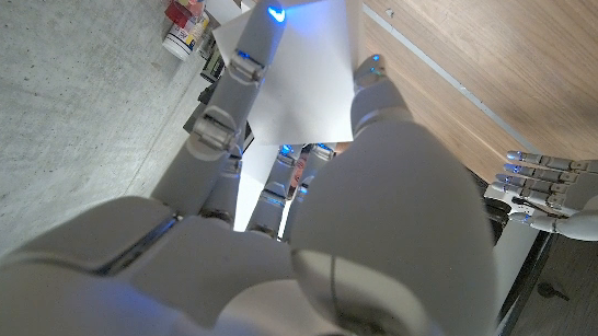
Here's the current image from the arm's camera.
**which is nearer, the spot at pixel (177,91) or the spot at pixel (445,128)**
The spot at pixel (445,128).

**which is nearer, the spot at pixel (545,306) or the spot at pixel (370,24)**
The spot at pixel (370,24).

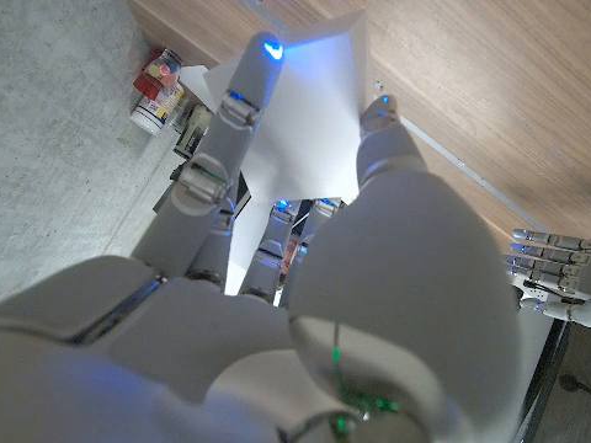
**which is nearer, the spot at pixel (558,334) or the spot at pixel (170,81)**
The spot at pixel (170,81).

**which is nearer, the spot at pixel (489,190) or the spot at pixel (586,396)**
The spot at pixel (489,190).

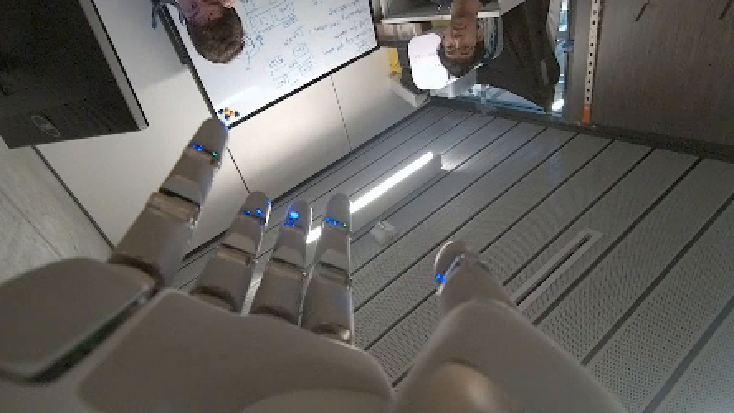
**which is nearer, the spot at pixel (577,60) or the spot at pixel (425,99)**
The spot at pixel (577,60).

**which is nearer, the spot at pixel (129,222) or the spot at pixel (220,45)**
The spot at pixel (220,45).

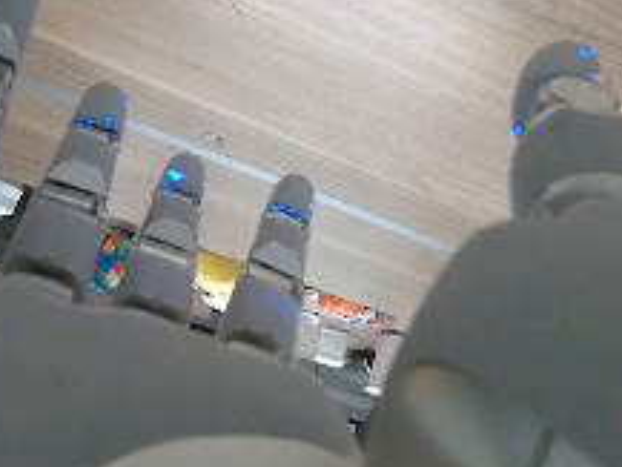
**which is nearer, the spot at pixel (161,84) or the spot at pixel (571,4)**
The spot at pixel (571,4).

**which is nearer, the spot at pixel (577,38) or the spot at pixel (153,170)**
The spot at pixel (577,38).

